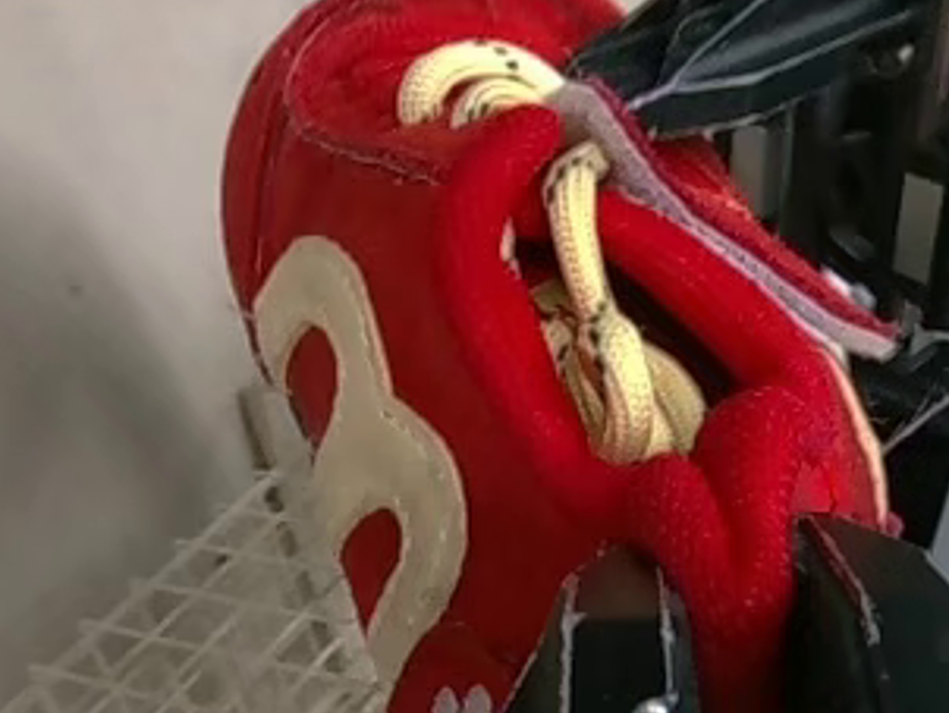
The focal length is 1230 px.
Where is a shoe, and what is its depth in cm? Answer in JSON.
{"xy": [542, 340], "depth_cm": 11.0}
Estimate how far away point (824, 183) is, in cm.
21.4
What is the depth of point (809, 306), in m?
0.132
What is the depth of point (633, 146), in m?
0.129
